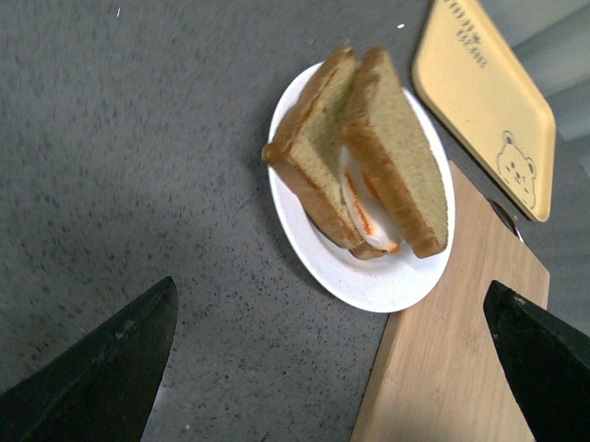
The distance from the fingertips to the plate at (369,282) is 18 centimeters.
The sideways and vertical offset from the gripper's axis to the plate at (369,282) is 5 centimeters to the right and 11 centimeters down.
